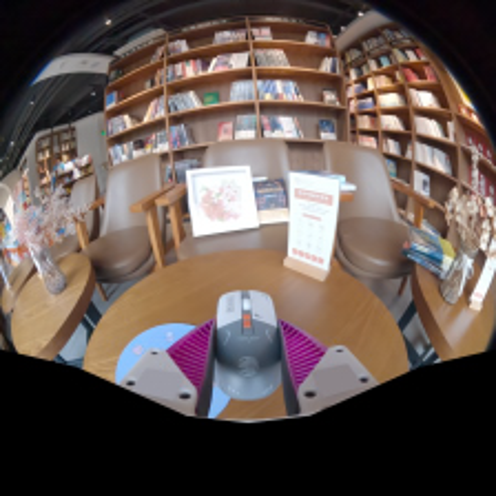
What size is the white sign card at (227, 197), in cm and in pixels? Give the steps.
Physical size ≈ 29.2 cm
Edge pixels: (188, 204), (254, 193)
Size in the image = √((254 − 188)² + (204 − 193)²) = 67 px
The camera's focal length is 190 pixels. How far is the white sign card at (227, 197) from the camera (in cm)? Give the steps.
Depth = focal length × physical size / size in the image = 190 × 29.2 / 67 = 82.8 cm
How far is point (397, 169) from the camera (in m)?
2.043
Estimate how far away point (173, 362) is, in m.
0.086
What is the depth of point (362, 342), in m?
0.255
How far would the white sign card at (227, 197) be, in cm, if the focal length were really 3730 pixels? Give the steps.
Depth = focal length × physical size / size in the image = 3730 × 29.2 / 67 = 1625.6 cm
